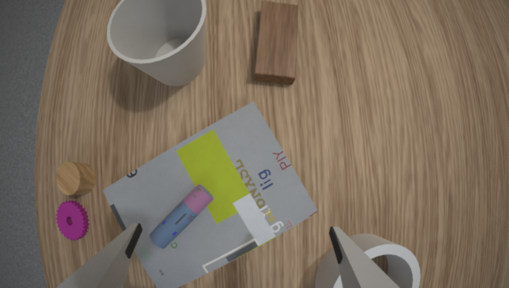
For the fingertips to be even with the cup seen at (160, 37), the arm must advance 17.0 centimeters.
Relative to where the gripper currently aims, the cup seen at (160, 37) lies 8.6 centimeters to the left and 8.8 centimeters up.
In the plane at right angles to the fingers, the tool must move to align with the gear seen at (77, 218) by 17.4 centimeters to the left and 7.1 centimeters down.
In the pointing direction, the distance still to close between the jaws and the gear seen at (77, 218) is 6.9 centimeters.
Depth aside, aligning with the block seen at (277, 43) needs a move of 3.3 centimeters to the right and 7.7 centimeters up.
